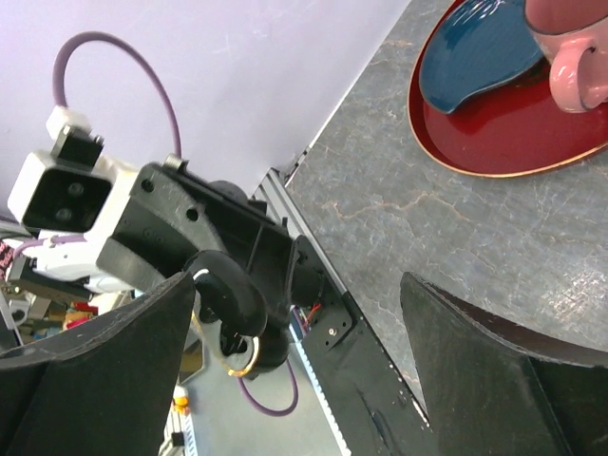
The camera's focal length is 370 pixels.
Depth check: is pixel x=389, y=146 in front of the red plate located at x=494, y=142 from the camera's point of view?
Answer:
No
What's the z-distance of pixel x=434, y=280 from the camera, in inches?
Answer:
17.2 inches
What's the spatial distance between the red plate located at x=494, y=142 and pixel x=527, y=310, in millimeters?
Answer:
189 millimeters
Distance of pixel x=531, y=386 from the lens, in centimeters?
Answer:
6.5 centimeters
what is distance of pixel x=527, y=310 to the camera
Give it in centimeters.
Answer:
35.4 centimeters
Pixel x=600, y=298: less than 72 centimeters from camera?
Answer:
Yes
